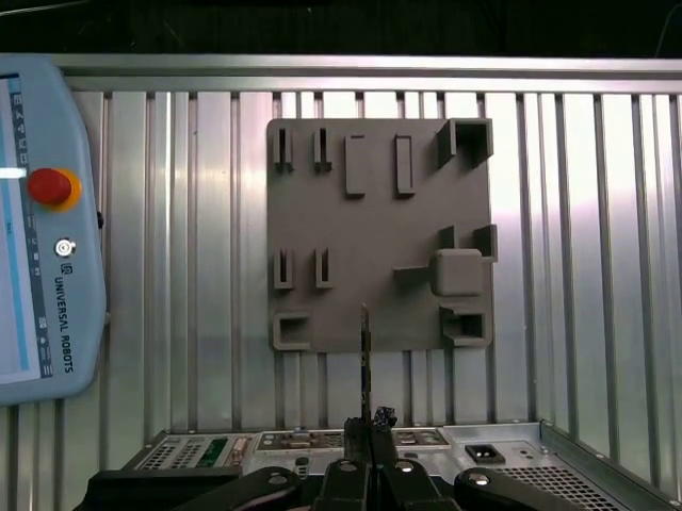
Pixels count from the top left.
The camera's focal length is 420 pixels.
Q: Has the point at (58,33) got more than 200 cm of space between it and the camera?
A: no
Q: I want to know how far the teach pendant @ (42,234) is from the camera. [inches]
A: That's 13.7 in.
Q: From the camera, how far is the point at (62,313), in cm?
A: Its depth is about 34.6 cm.
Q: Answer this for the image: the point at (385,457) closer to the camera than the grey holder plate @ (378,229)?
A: yes
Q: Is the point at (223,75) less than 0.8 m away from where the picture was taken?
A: yes
